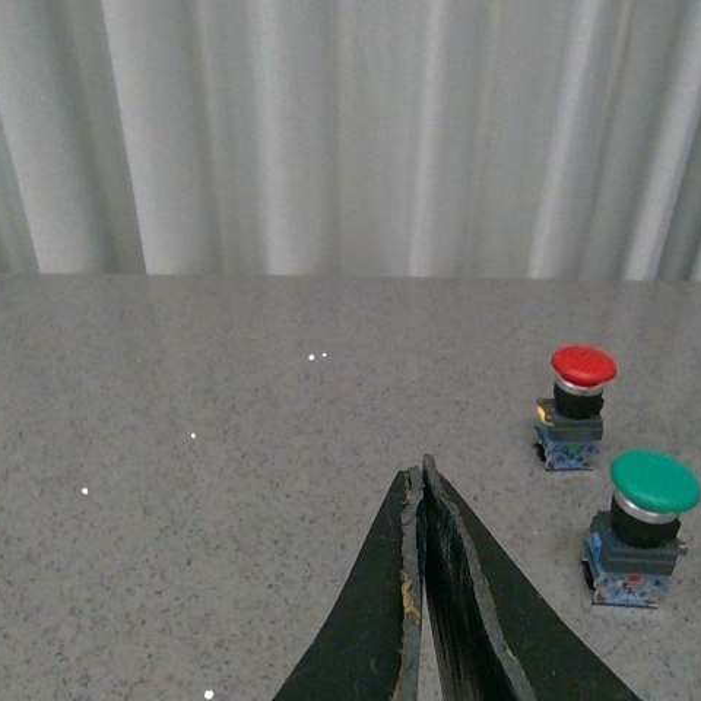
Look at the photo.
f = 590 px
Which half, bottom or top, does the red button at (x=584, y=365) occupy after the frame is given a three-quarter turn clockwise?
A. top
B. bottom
A

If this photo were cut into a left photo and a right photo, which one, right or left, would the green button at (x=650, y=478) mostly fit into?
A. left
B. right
B

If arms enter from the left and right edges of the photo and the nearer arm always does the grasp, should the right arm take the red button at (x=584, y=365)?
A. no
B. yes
B

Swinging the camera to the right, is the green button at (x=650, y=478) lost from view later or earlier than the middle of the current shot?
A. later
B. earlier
A

